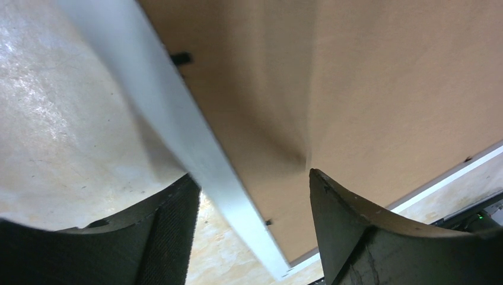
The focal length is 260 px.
**What advance is still needed to bring the fingertips level with the brown board at (346, 87)? Measure in centimetres. No need to be exact. Just the number.**
3

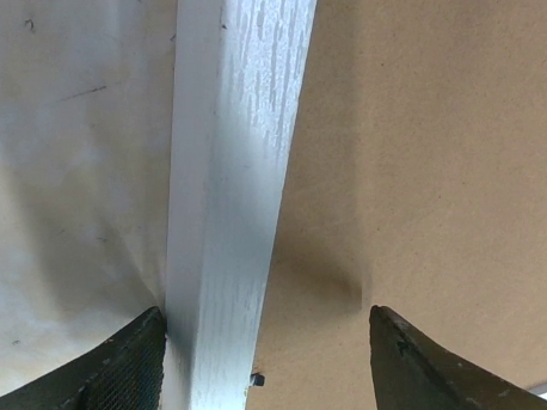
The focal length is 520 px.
**What advance is still needed to bring the fingertips level with the brown board at (526, 199)? Measure in centimetres. No need to be exact. Just the number.**
4

